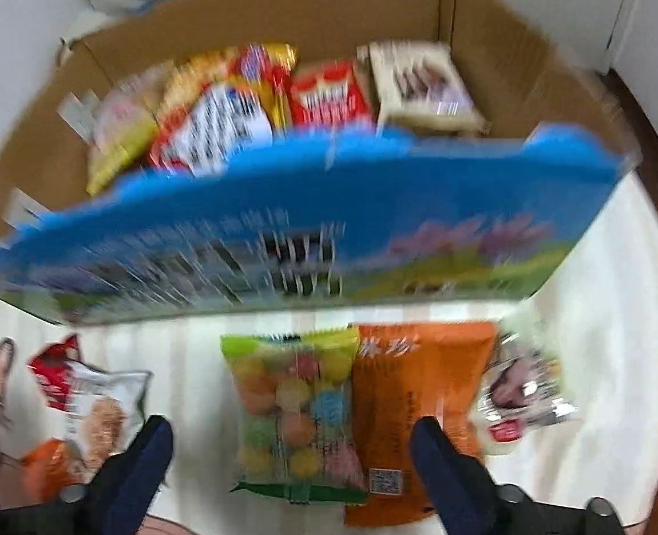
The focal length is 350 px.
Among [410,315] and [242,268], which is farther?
[410,315]

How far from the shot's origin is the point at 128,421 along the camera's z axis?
7.05 inches

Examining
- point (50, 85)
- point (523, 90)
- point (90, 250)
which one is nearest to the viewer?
point (90, 250)

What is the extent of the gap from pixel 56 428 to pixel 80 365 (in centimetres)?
6.5

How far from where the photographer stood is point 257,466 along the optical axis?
166mm

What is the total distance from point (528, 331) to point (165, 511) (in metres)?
0.247

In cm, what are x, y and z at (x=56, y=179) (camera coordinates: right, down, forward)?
(-21.4, -8.3, 21.7)

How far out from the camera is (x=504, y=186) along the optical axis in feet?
0.329

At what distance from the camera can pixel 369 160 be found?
0.304 feet

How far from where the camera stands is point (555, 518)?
56 millimetres

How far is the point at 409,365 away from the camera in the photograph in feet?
0.563

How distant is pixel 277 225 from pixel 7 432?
1.102ft

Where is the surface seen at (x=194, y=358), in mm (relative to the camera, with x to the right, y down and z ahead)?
(-80, 53, 194)

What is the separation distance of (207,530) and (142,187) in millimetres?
196

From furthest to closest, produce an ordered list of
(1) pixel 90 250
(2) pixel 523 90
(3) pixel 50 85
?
1. (3) pixel 50 85
2. (2) pixel 523 90
3. (1) pixel 90 250

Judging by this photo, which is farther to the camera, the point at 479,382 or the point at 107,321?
the point at 107,321

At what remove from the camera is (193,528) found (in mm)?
164

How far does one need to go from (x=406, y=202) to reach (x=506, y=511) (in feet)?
0.300

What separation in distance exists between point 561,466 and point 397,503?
98mm

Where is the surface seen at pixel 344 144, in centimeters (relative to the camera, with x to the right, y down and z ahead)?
(0.5, -3.3, 9.1)

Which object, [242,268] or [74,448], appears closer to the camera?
[242,268]

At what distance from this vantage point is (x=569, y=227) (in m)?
0.118

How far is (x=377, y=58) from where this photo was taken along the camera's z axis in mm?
240
